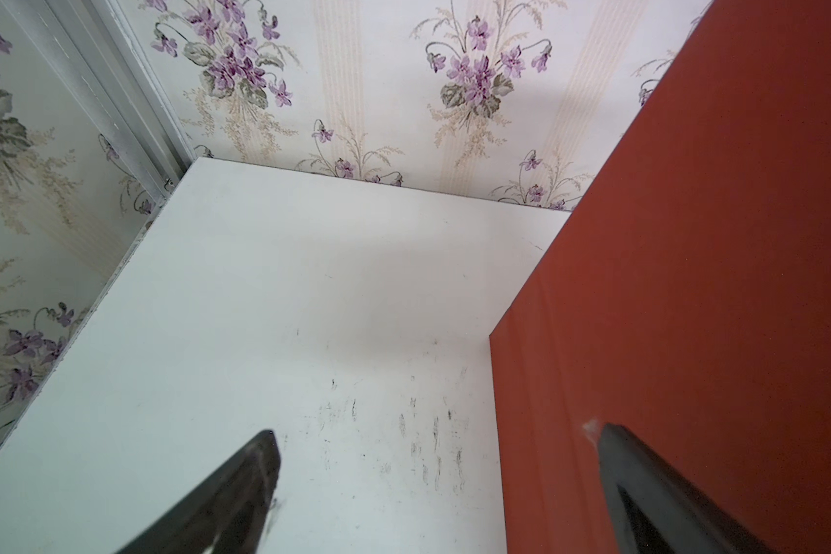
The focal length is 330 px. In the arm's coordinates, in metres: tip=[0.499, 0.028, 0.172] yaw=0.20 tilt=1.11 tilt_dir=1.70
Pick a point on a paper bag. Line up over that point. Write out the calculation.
Paper bag: at (741, 273)
Where the gripper would land: (412, 486)
Gap right in the picture ~ 0.072 m
Gap up in the picture ~ 0.031 m
Picture right, in the arm's axes = (cos(yaw), sin(yaw)) = (cos(0.20), sin(0.20)) = (0.980, 0.199)
Picture up, in the arm's axes = (-sin(yaw), cos(yaw)) = (-0.199, 0.980)
Move = gap right * picture right + gap up * picture up = 0.072 * (0.980, 0.199) + 0.031 * (-0.199, 0.980) = (0.064, 0.045) m
Goal = tip + move = (0.499, 0.028) + (0.064, 0.045) = (0.563, 0.073) m
Distance to move = sqrt(0.064**2 + 0.045**2) = 0.078 m
Lined up to begin with (within 0.02 m)? 0.078 >= 0.02, so no
